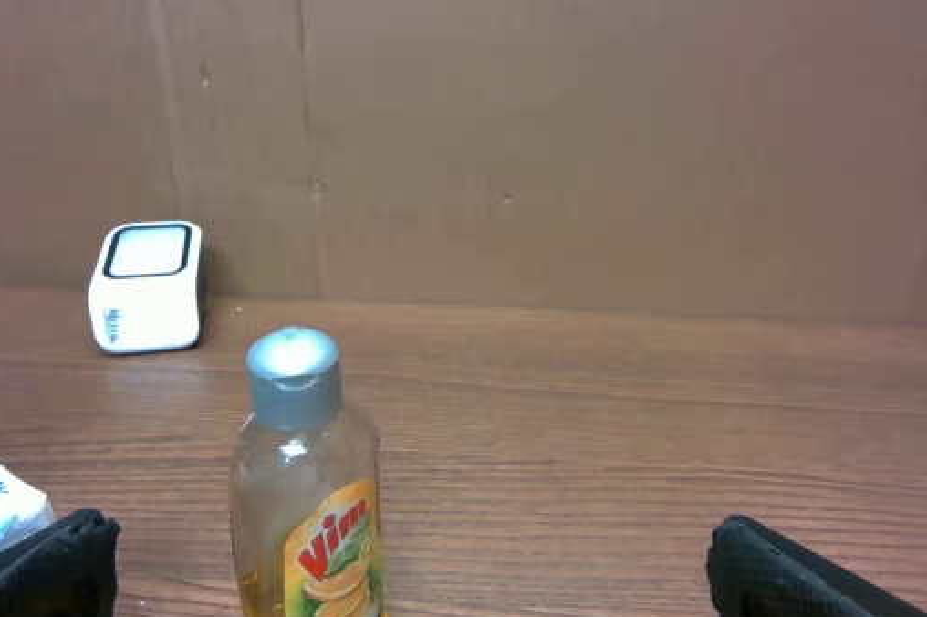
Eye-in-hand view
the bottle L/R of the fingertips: left
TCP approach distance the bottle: 9.0 cm
